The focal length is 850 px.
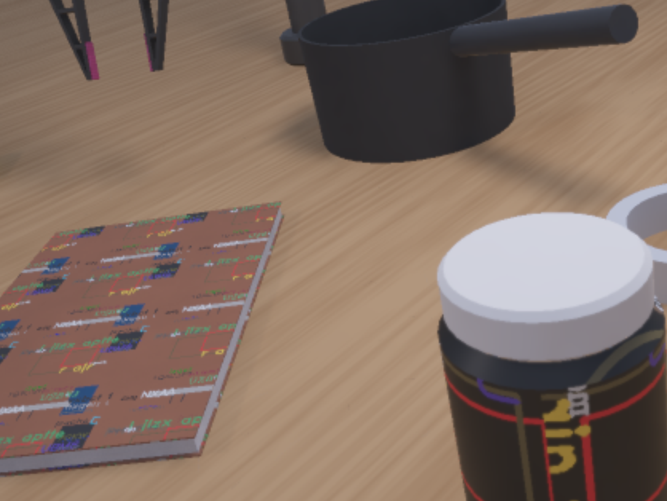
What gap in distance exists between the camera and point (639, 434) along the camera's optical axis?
0.22 meters

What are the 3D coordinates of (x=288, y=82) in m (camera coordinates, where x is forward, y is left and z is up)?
(0.922, 0.049, 0.182)

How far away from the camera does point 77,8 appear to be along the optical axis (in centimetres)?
64.9

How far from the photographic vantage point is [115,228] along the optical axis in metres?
0.62

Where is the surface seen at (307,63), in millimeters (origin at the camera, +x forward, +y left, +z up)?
(672, 21, 148)

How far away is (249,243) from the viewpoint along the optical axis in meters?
0.55

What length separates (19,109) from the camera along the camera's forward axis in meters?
1.04

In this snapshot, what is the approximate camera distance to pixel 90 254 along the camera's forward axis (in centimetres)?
58.5

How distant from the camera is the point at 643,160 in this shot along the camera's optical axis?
572mm

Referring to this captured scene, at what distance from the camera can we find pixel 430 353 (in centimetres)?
42.4

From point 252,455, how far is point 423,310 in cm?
12.7

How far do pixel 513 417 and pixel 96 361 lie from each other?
29.6 cm

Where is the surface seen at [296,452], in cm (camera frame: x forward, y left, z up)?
(38.0, 1.6, -8.8)

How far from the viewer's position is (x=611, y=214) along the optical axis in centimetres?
46.2
